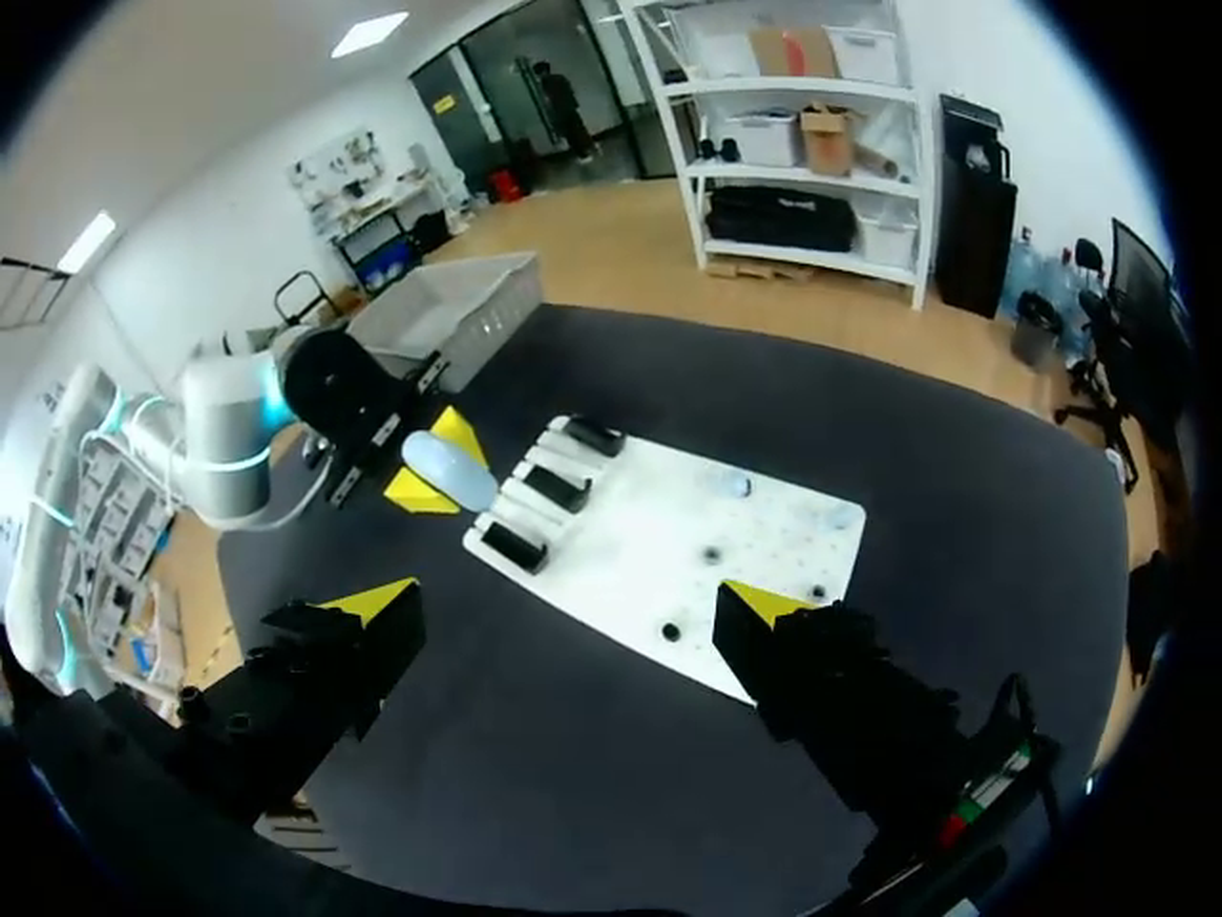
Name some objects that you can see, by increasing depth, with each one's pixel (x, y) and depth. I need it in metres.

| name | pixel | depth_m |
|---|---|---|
| white board | [644, 566] | 0.281 |
| white plastic bin | [464, 310] | 0.673 |
| white metal shelf | [862, 180] | 1.025 |
| white plastic bin | [768, 136] | 1.140 |
| white plastic bin | [888, 230] | 1.173 |
| white metal shelf | [852, 262] | 1.377 |
| black fabric bag | [745, 213] | 1.588 |

